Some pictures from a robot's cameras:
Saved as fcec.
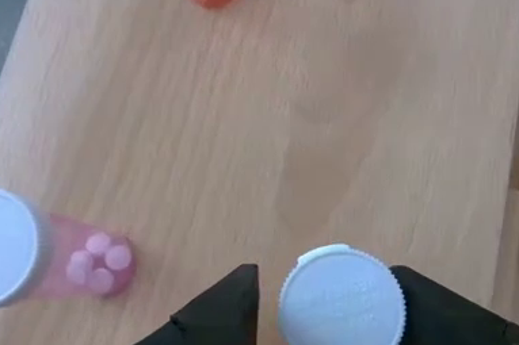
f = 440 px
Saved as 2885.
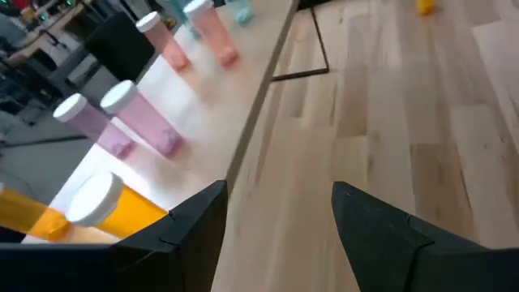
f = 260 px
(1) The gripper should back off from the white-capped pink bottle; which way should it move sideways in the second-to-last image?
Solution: right
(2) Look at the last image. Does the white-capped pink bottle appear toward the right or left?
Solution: left
